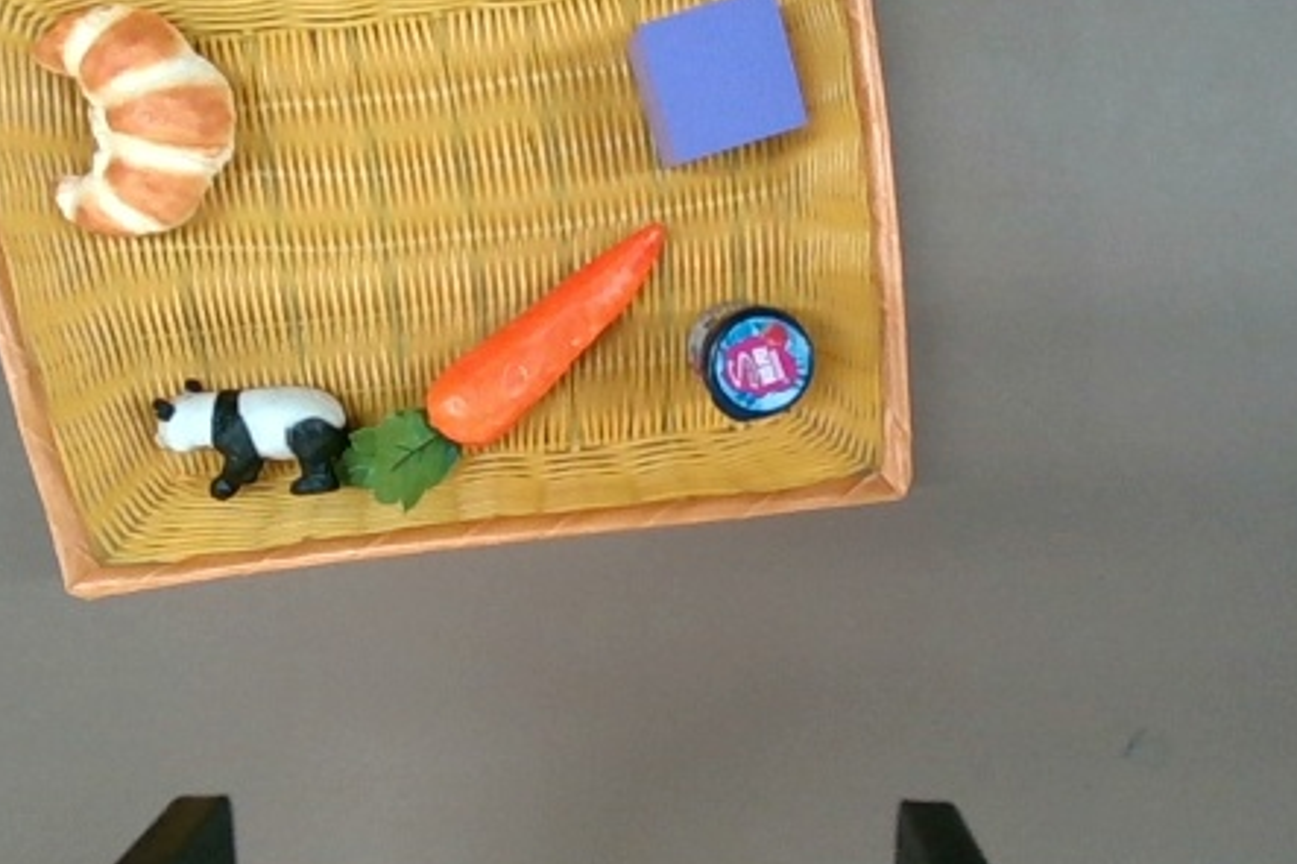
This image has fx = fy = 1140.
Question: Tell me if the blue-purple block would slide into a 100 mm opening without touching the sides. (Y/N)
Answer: Y.

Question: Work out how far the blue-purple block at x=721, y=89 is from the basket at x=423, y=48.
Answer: Roughly 149 mm.

